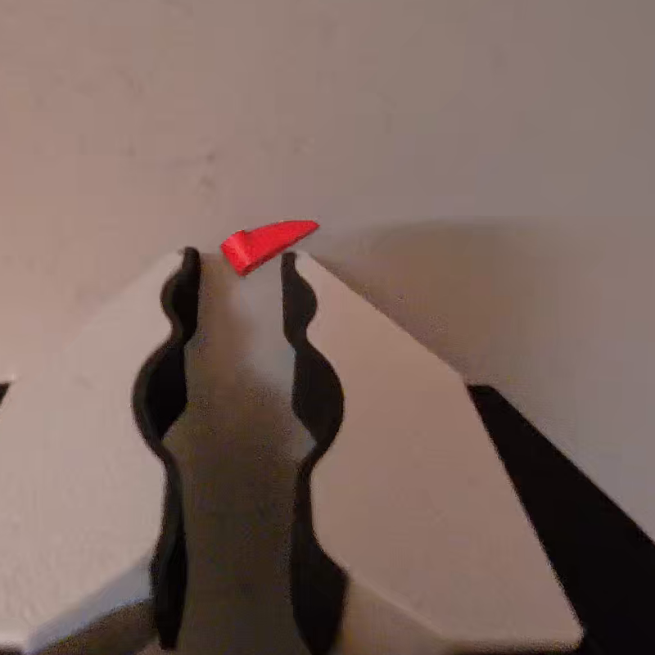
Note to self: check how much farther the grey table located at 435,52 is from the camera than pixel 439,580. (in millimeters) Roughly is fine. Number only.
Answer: 98
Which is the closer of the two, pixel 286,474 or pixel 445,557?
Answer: pixel 445,557
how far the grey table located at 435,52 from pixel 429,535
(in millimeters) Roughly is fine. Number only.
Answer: 131
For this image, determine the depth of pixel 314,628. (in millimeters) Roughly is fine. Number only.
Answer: 79
